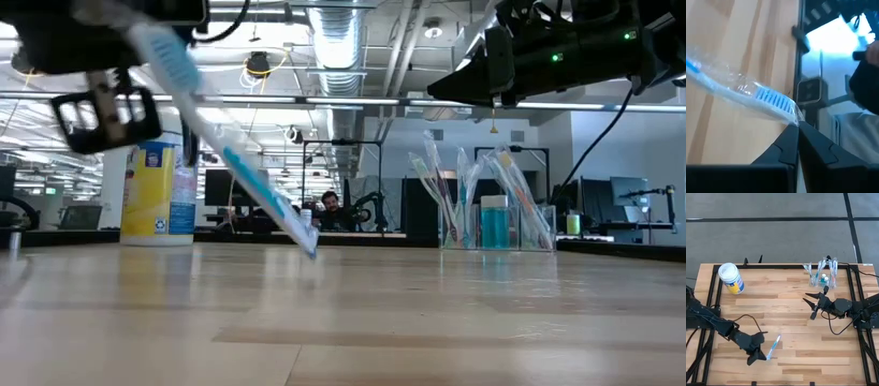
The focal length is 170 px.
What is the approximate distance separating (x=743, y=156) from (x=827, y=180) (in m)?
0.162

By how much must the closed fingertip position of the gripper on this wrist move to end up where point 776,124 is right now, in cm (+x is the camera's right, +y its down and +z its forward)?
(-2.0, 2.1, 14.5)

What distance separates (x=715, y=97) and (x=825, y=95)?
0.165 m

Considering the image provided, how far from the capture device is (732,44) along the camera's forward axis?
226mm

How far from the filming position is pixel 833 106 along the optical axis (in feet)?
2.987

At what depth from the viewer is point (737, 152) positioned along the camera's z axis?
0.647 feet

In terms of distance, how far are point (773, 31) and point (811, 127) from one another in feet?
0.792

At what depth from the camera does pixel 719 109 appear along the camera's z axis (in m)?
0.192

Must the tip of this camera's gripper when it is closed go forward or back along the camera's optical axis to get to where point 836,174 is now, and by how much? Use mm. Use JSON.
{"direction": "back", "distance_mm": 59}

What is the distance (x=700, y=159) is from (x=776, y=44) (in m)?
0.210

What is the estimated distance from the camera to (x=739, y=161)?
0.195m

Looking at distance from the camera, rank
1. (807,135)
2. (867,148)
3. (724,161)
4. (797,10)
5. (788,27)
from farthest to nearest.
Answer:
(867,148), (797,10), (788,27), (724,161), (807,135)

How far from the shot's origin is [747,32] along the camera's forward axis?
25.2 centimetres

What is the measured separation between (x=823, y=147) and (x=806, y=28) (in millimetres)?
671

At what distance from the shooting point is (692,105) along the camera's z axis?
0.560ft

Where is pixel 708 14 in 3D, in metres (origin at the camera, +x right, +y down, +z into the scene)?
(-0.089, -0.098, 0.209)

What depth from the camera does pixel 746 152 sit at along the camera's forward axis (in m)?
0.206

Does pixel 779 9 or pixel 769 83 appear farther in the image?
pixel 779 9

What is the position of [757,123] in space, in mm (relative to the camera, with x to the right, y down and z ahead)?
(-33, 35, 227)

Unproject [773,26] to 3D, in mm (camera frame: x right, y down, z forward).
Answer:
(-15, -121, 302)

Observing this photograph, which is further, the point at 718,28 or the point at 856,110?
the point at 856,110

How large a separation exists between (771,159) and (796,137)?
22mm

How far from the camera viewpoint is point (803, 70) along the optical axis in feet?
1.129

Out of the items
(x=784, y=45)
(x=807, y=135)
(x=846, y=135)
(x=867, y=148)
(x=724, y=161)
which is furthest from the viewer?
(x=846, y=135)

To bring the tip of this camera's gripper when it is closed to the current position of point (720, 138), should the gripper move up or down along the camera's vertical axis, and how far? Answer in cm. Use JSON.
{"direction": "down", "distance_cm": 2.5}

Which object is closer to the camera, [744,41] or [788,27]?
[744,41]

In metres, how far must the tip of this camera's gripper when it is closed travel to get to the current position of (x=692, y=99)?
0.119
